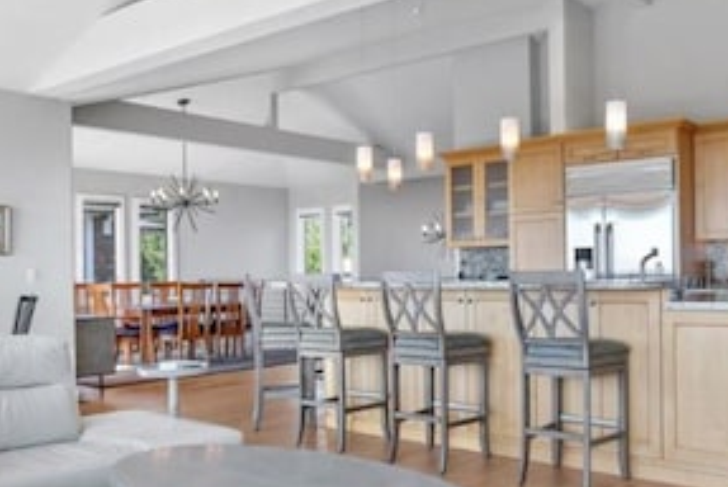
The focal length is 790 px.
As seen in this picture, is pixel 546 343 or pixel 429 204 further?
pixel 429 204

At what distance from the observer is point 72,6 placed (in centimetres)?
590

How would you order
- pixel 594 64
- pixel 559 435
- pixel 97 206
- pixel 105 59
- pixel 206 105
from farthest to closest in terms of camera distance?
pixel 97 206 > pixel 206 105 > pixel 594 64 > pixel 105 59 > pixel 559 435

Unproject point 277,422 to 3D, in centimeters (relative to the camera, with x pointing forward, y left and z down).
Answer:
(578, 60, 130)

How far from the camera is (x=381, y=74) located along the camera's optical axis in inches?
373

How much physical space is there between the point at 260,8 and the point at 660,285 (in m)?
2.75

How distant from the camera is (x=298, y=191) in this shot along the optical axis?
1381cm

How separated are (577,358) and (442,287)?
3.62 feet

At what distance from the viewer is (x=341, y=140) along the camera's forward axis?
36.7 feet

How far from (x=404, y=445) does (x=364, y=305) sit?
981 millimetres

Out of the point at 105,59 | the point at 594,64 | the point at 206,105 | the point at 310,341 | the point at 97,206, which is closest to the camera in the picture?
the point at 310,341

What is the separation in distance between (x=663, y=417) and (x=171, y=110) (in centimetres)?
660

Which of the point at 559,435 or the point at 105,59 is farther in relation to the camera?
the point at 105,59

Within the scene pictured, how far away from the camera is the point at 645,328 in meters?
4.01

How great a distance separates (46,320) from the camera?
6.98 metres

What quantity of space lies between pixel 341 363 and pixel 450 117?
5.84m

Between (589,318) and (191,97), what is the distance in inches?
254

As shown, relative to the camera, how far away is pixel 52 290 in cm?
701

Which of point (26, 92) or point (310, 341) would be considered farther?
point (26, 92)

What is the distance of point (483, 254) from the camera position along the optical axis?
8140 mm

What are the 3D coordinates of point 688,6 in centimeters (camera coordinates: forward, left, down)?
(677, -287, -209)

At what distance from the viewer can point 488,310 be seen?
4715mm

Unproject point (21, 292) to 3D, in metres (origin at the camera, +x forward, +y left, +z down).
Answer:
(6.79, 2.77, 0.41)
